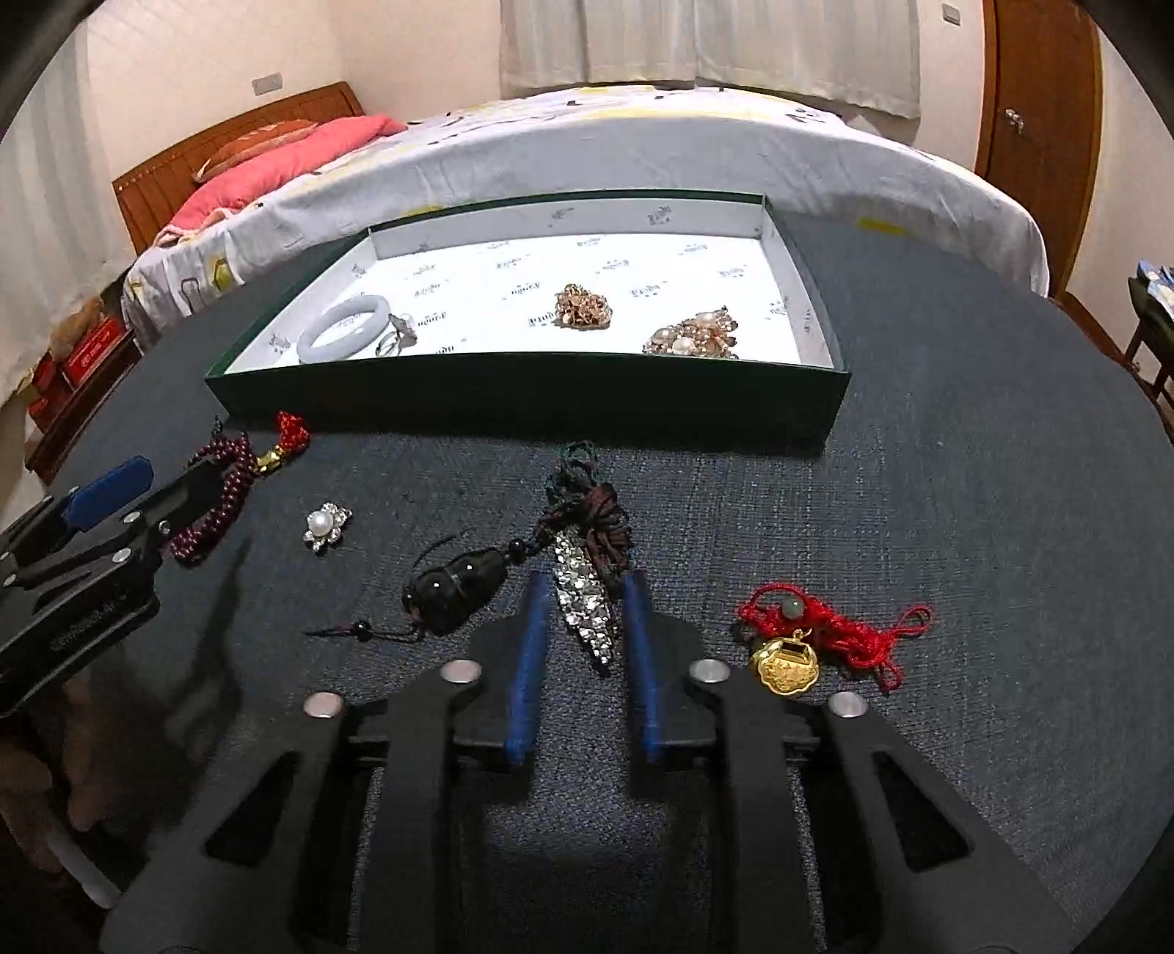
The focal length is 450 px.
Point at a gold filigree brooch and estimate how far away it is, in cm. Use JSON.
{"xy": [584, 306], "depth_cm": 21.3}
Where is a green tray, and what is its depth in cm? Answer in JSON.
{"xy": [514, 400], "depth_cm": 16.8}
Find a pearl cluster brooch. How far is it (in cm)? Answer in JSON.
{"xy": [694, 335], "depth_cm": 17.9}
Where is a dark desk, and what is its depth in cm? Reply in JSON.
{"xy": [954, 477], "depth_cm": 13.9}
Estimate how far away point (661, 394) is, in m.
0.153
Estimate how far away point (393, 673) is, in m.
0.118
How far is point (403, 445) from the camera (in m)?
0.182
